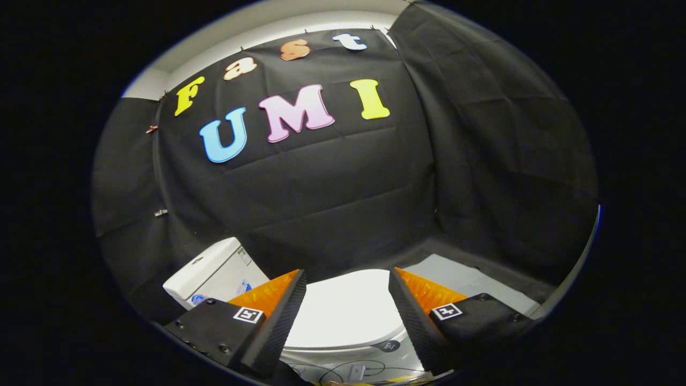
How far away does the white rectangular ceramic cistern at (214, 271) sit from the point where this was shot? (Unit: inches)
Approx. 12.3 inches
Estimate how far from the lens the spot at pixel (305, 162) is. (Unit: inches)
Approx. 32.1 inches
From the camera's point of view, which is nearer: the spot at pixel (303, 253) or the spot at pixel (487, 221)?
The spot at pixel (487, 221)
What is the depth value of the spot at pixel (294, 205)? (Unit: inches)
Approx. 33.6 inches
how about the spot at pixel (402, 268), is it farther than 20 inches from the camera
Yes
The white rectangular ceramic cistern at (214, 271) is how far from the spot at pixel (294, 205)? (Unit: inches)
Approx. 22.5 inches
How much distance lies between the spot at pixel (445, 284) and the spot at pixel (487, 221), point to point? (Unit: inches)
Approx. 17.0 inches
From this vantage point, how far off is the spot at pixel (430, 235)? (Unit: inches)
Approx. 41.0 inches
